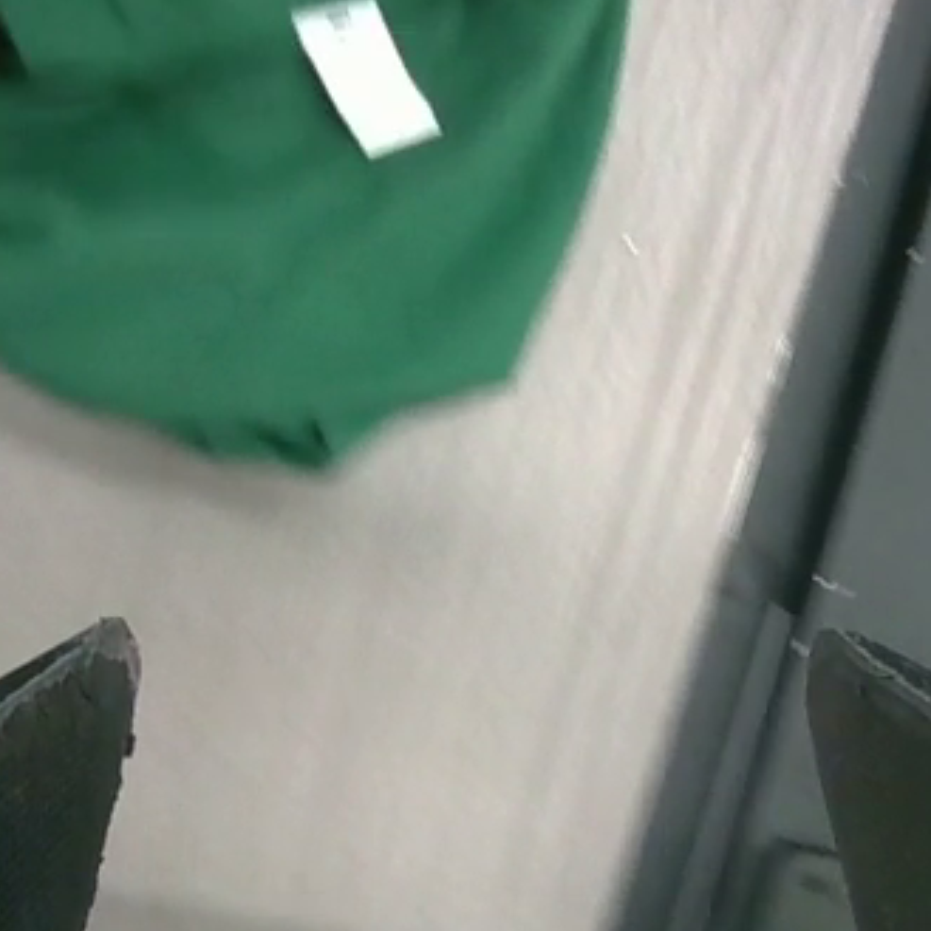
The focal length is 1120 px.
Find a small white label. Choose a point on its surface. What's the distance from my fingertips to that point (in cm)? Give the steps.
Where the fingertips would meet: pixel (484, 652), depth ≈ 14.9 cm
Small white label: pixel (346, 41), depth ≈ 27.1 cm
Ahead = object depth - fingertip depth = 27.1 - 14.9 = 12.2 cm
Right of the fingertips ≈ -3.6 cm
Down from the fingertips ≈ -13.4 cm
Straight-line distance = √(ahead² + right² + down²) = √(12.2² + (-3.6)² + (-13.4)²) = 18.5 cm
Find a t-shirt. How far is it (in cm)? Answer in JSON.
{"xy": [1, 58], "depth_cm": 23.2}
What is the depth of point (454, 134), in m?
0.280
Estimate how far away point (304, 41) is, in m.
0.266
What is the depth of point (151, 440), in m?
0.308
